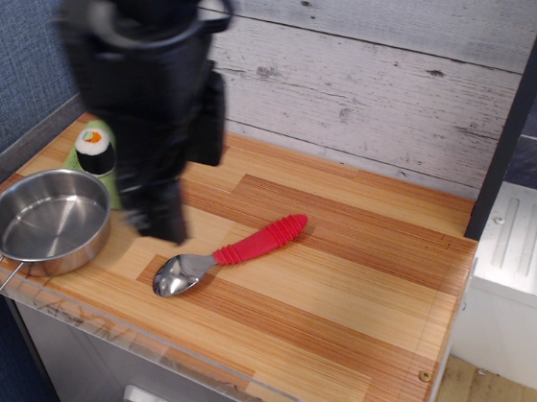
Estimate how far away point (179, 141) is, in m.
0.27
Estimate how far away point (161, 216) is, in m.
0.26
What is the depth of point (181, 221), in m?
0.27
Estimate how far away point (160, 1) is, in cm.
19.7
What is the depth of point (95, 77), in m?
0.23
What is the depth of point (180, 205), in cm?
25.7
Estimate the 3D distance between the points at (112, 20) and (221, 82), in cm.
8.0
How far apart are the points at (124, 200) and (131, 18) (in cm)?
7.7
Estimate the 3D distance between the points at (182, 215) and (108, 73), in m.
0.07
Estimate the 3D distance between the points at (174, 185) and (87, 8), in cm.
7.6
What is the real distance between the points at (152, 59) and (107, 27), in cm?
2.0
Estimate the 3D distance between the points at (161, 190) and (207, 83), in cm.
7.0
